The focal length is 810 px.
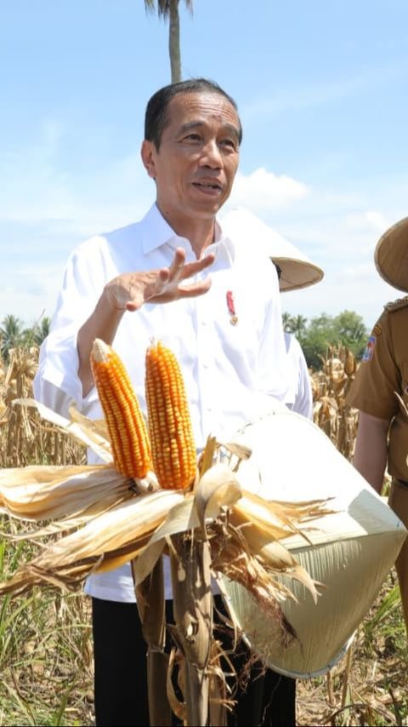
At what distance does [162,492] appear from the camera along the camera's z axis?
131 centimetres

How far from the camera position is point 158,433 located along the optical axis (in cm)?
128

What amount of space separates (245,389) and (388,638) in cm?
210

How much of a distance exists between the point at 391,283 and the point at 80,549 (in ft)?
5.12

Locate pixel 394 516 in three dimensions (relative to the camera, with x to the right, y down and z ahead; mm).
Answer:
(358, 287, 1525)

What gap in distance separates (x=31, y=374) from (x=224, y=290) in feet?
15.2

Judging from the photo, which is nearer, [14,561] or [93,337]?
[93,337]

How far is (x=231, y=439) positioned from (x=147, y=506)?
1.09 ft

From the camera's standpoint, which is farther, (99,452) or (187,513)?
(99,452)

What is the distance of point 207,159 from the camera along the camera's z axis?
1.87m

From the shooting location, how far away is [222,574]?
1355 millimetres

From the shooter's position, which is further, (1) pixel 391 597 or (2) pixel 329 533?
(1) pixel 391 597

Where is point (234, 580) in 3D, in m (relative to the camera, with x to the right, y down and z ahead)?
(0.05, 0.34, 1.29)

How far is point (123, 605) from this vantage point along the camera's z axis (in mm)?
1818

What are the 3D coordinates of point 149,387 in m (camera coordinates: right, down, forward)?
(-0.09, 0.04, 1.30)

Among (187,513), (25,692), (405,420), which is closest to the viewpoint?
(187,513)

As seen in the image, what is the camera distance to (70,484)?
1.39 meters

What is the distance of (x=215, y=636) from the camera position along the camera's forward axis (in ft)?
5.94

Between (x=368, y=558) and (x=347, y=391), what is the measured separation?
447 centimetres

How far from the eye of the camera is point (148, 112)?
2.04 meters

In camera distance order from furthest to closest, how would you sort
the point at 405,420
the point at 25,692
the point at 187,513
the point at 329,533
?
1. the point at 25,692
2. the point at 405,420
3. the point at 329,533
4. the point at 187,513

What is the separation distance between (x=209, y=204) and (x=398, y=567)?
1143mm

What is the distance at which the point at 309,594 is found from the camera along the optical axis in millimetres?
1487
